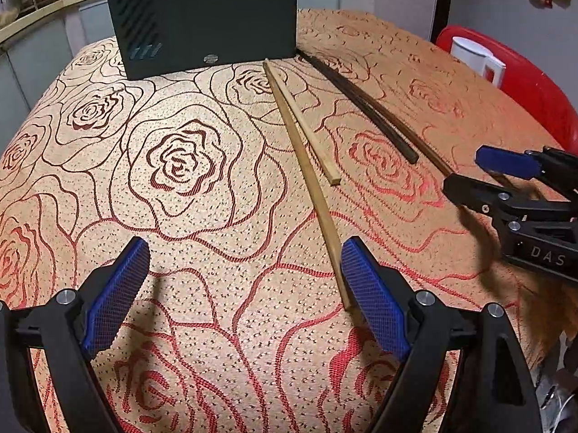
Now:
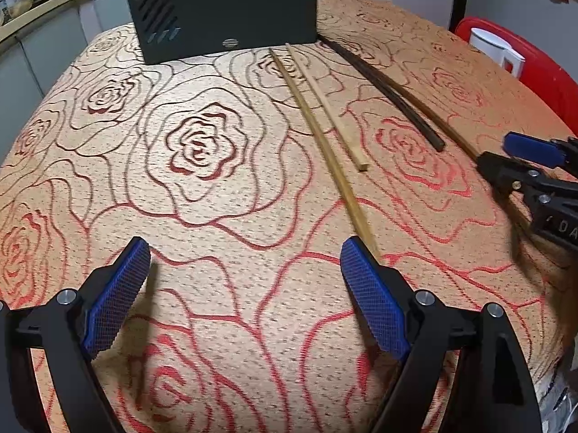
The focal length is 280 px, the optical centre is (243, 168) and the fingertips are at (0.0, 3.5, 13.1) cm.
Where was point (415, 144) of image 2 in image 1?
[388, 157]
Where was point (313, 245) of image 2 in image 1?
[286, 257]
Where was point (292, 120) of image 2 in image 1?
[268, 136]
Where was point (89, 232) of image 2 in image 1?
[76, 245]
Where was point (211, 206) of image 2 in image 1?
[190, 221]
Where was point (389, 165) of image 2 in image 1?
[362, 179]
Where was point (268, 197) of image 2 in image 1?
[244, 211]
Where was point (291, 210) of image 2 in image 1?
[265, 224]
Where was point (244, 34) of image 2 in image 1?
[224, 50]
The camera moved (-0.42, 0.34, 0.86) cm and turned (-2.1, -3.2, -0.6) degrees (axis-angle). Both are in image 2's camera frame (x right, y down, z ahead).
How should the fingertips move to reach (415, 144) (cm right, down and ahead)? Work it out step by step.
In image 1: (388, 157)
Lens distortion: too large to triangulate
Depth ≈ 16.5 cm
Right of the camera ≈ 11.7 cm
Down from the camera ≈ -1.6 cm
Offset = (right, down, depth) - fingertips = (11.7, -1.6, 16.5) - (0.0, 3.5, 13.1) = (11.7, -5.1, 3.4) cm
Would the fingertips close on that exact spot? no
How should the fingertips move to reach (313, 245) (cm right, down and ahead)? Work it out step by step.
In image 1: (286, 257)
Lens distortion: too large to triangulate
Depth ≈ 12.4 cm
Right of the camera ≈ 3.2 cm
Down from the camera ≈ 3.6 cm
Offset = (right, down, depth) - fingertips = (3.2, 3.6, 12.4) - (0.0, 3.5, 13.1) = (3.2, 0.1, -0.7) cm
Would the fingertips close on that exact spot? maybe
